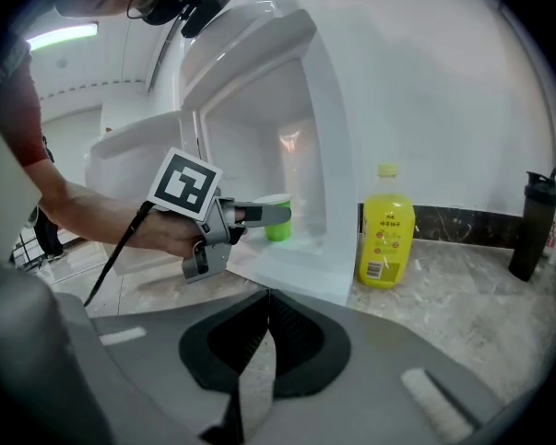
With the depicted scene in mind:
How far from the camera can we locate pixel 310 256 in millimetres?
213

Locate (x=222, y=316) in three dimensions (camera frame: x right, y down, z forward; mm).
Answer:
(-30, 53, 65)

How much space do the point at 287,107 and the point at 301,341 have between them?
392 mm

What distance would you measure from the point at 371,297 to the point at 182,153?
0.336 metres

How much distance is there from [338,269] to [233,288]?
205 mm

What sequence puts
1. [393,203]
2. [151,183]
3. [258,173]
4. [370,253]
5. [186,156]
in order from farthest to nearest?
1. [258,173]
2. [151,183]
3. [370,253]
4. [393,203]
5. [186,156]

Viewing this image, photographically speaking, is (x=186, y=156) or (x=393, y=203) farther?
(x=393, y=203)

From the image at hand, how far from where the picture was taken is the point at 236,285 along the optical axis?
0.273 metres

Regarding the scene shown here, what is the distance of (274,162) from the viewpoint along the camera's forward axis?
0.359 metres

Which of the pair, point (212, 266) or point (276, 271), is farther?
point (276, 271)

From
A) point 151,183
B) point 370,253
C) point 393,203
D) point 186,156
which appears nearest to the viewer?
point 186,156

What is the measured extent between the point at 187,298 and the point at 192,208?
0.743 ft

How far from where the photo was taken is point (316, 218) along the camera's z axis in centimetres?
34.2

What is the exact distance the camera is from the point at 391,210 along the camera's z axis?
166 mm

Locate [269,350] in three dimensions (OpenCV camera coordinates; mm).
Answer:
(-8, 161, 138)

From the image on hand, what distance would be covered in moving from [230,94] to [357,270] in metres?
0.413

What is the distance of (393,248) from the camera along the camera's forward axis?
6.84 inches

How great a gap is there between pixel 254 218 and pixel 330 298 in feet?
0.492

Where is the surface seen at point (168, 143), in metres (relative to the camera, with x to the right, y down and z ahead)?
(-0.256, -0.188, 0.246)

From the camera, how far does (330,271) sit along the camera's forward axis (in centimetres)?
20.0

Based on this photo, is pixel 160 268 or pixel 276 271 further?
pixel 160 268

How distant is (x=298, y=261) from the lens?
0.228 meters

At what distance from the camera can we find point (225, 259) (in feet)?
0.602
